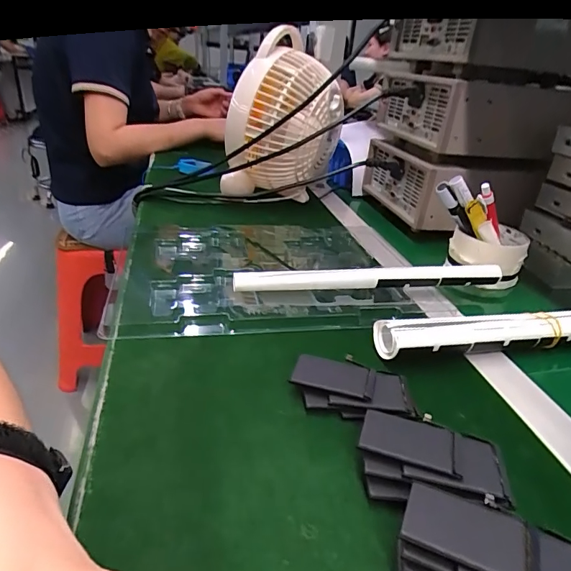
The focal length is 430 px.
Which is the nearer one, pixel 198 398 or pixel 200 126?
pixel 198 398

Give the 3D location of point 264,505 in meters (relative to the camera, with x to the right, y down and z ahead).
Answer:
(-0.012, 0.121, 0.235)

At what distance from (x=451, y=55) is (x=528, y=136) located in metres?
0.15

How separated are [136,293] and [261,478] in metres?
0.23

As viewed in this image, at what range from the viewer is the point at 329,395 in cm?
30.3

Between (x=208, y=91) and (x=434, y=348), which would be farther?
(x=208, y=91)

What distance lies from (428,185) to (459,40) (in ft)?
0.59

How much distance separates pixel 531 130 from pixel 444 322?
37.0 cm

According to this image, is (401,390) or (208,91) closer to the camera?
(401,390)

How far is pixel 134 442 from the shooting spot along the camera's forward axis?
0.877 feet

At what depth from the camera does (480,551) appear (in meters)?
0.19

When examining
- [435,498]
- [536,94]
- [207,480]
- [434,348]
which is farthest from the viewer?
[536,94]

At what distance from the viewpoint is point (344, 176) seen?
782mm

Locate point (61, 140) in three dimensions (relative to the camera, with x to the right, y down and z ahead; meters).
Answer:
(-0.511, -0.331, 0.979)

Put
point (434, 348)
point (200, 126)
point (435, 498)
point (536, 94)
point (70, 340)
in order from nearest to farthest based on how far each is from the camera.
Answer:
1. point (435, 498)
2. point (434, 348)
3. point (536, 94)
4. point (200, 126)
5. point (70, 340)

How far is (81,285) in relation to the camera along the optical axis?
1.20 meters

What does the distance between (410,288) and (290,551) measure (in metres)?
0.31

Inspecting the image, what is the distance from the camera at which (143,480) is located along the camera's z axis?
24.3cm

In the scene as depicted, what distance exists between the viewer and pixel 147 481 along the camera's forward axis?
24.3 centimetres

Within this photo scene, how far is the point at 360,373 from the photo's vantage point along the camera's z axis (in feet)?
1.05

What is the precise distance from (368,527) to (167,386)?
16.5 cm

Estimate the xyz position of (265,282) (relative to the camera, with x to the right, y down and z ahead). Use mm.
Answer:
(-20, -3, 417)

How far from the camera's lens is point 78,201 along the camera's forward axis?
3.387 feet
